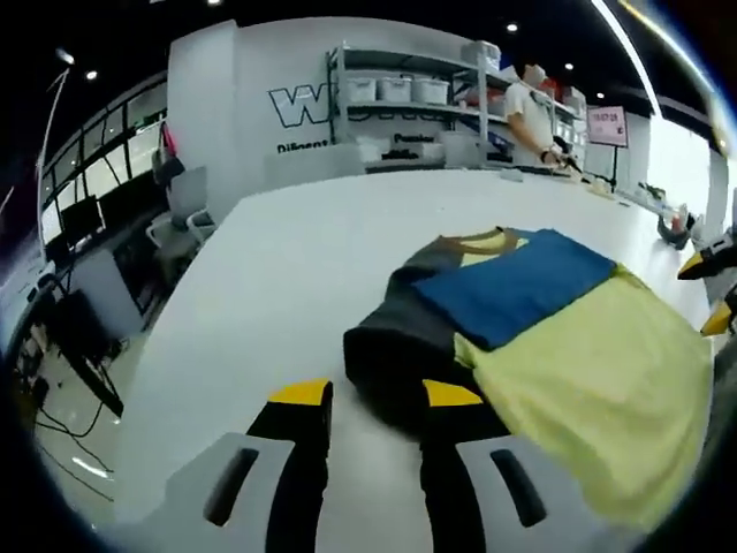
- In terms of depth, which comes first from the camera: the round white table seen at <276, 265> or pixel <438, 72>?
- The nearer to the camera, of the round white table seen at <276, 265> and pixel <438, 72>, is the round white table seen at <276, 265>.
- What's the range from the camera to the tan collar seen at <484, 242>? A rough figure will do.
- Seen from the camera, the tan collar seen at <484, 242> lies at a depth of 32 cm.
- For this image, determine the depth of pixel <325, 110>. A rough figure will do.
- Pixel <325, 110> lies at roughly 209 cm from the camera.
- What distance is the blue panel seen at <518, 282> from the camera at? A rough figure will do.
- Seen from the camera, the blue panel seen at <518, 282> lies at a depth of 22 cm.
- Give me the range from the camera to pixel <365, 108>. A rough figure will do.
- Seen from the camera, pixel <365, 108> lies at a depth of 202 cm.
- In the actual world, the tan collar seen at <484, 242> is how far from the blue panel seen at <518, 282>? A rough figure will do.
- The 3D distance between the tan collar seen at <484, 242> and the blue panel seen at <518, 282> comes to 11 cm.
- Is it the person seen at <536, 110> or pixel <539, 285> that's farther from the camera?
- In terms of distance to the camera, between the person seen at <536, 110> and pixel <539, 285> the larger belongs to the person seen at <536, 110>.
